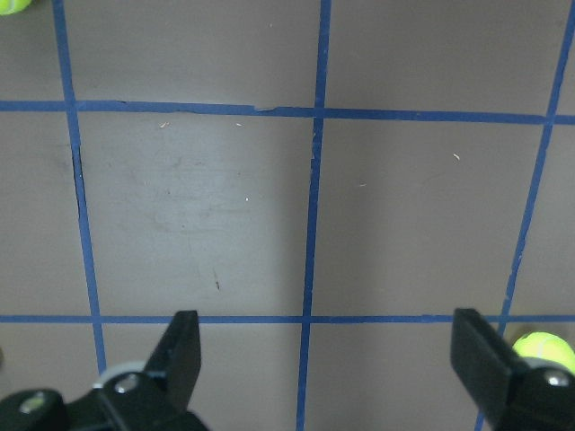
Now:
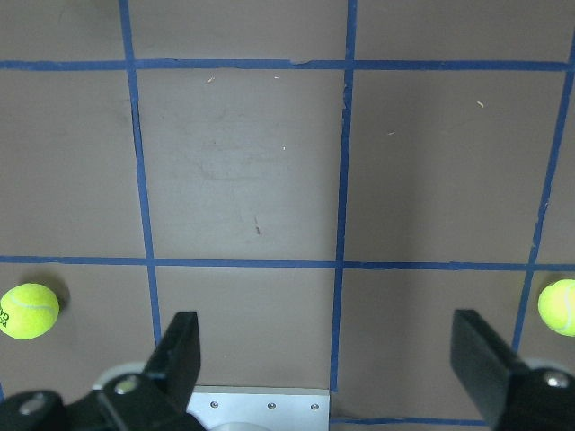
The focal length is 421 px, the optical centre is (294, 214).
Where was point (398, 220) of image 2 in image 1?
[369, 274]
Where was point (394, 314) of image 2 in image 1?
[364, 368]
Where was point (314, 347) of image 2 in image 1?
[278, 403]
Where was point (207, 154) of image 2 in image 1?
[161, 205]
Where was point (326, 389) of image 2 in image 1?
out of view
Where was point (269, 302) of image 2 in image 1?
[230, 359]
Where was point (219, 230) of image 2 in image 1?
[175, 285]
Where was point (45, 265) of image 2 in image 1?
out of view
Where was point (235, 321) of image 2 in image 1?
hidden
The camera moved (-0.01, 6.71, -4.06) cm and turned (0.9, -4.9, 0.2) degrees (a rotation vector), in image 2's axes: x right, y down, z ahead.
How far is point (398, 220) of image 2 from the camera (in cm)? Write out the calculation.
In image 1: (369, 274)
Lens distortion: small
Corrected for the turn = (369, 274) rotated by (-0.9, 4.9, -0.2) degrees = (407, 282)
Parallax in y = 282 − 220 = 62 px
Pixels from centre = 282 − 214 = 68 px
Depth = (focal length × move down − pixels from centre × move ahead) ÷ parallax = (421 × 6.71 − 68 × (-4.06)) ÷ 62 = (2824.91 − (-276.08)) ÷ 62 = 3100.99 ÷ 62 = 50.0 cm
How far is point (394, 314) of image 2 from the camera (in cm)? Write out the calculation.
In image 1: (364, 368)
Lens distortion: small
Corrected for the turn = (364, 368) rotated by (-0.9, 4.9, -0.2) degrees = (403, 378)
Parallax in y = 378 − 314 = 64 px
Pixels from centre = 378 − 214 = 164 px
Depth = (focal length × move down − pixels from centre × move ahead) ÷ parallax = (421 × 6.71 − 164 × (-4.06)) ÷ 64 = (2824.91 − (-665.84)) ÷ 64 = 3490.75 ÷ 64 = 54.5 cm
